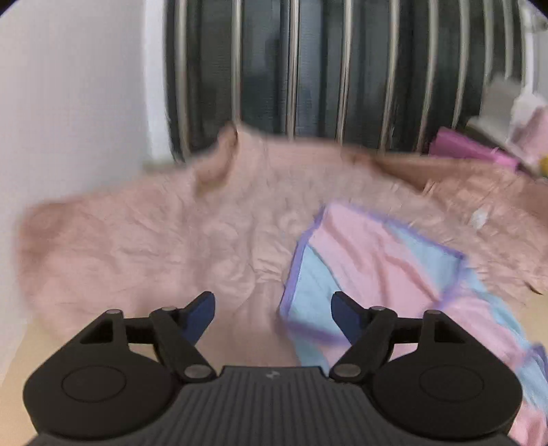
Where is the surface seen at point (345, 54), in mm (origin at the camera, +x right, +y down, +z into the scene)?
(174, -430, 488)

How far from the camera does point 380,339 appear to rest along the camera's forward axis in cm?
7.3

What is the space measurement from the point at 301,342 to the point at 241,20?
2.039ft

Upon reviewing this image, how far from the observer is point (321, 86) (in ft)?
1.823

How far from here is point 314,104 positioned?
581 mm

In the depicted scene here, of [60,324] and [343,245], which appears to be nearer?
[60,324]

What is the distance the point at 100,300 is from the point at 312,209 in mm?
323

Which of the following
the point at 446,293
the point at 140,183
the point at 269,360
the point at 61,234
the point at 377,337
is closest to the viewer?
the point at 377,337

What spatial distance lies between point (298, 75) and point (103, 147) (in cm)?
46.0

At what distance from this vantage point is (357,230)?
0.354 m

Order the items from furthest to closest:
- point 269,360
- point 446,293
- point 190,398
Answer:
point 446,293
point 269,360
point 190,398

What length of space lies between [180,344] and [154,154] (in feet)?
2.396

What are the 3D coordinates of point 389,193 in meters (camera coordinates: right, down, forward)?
(0.230, -0.080, 0.465)

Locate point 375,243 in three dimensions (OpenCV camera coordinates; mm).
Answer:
(139, 12, 330)

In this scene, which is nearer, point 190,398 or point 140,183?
point 190,398

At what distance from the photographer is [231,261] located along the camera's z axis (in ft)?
0.941

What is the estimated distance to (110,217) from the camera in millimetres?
357

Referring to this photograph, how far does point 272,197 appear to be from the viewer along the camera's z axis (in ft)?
1.406

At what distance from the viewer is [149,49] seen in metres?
0.500

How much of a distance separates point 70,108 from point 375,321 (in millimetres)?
477

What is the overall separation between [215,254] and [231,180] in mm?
226

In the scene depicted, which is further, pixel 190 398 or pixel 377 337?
pixel 377 337

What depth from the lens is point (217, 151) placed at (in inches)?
19.22
